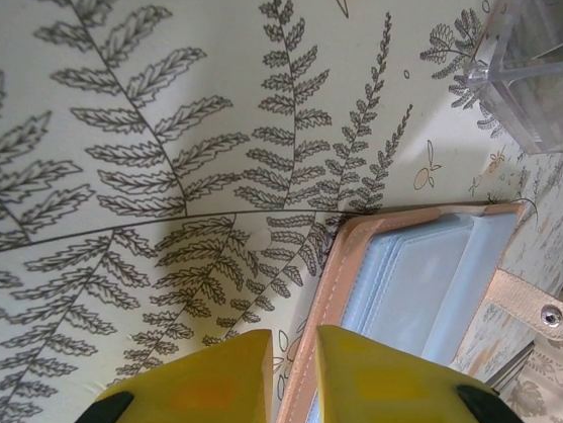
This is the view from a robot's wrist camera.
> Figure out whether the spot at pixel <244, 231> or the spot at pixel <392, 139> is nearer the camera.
the spot at pixel <244, 231>
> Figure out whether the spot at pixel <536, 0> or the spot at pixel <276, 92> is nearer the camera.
the spot at pixel <276, 92>
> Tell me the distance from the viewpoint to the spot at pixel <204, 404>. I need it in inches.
2.5 inches
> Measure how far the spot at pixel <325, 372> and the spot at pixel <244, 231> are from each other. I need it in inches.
1.3 inches
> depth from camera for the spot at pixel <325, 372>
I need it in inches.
2.8 inches
